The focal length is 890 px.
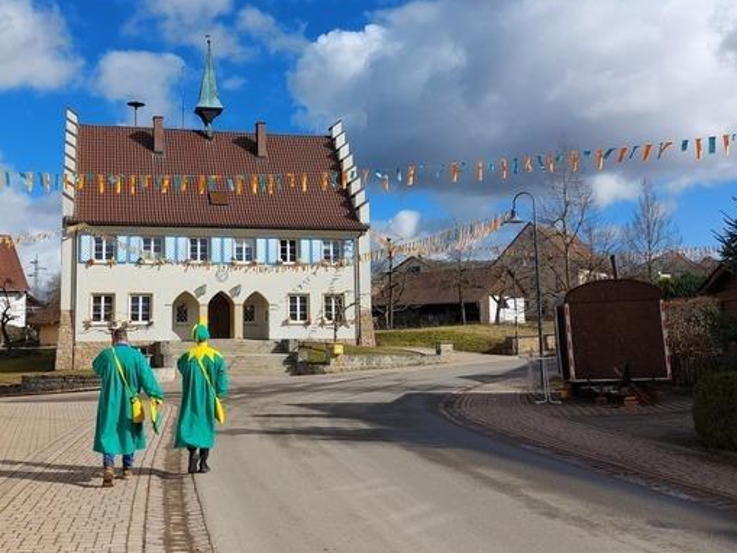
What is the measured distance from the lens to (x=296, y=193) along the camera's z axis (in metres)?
49.5

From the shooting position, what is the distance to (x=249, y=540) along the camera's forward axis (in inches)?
276

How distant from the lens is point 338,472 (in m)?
10.6

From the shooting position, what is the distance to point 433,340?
53352 millimetres

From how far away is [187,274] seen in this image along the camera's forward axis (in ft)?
148

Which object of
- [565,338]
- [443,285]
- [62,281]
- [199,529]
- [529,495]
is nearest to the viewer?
[199,529]

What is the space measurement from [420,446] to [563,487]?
13.0ft

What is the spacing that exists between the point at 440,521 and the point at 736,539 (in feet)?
7.68

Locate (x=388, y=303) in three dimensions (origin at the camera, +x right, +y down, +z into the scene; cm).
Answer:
(151, 201, 6667)

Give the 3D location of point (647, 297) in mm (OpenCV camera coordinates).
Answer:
(6292, 472, 20263)

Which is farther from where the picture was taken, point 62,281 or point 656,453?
point 62,281

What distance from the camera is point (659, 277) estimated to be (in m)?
43.6

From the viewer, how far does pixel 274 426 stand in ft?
54.2

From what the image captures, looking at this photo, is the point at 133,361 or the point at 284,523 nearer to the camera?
the point at 284,523

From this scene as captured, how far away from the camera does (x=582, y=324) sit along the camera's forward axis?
2054cm

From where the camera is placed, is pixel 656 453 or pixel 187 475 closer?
pixel 187 475

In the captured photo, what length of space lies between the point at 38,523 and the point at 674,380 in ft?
62.2

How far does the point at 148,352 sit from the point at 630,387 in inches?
1081

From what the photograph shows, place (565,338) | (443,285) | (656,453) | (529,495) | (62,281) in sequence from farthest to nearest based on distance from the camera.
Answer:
(443,285) > (62,281) > (565,338) > (656,453) > (529,495)

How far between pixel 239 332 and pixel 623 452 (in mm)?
35002

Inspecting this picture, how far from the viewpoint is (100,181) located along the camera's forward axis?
46397mm

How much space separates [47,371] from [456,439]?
3300 centimetres

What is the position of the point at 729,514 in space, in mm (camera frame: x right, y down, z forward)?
(3283, 2171, 8229)
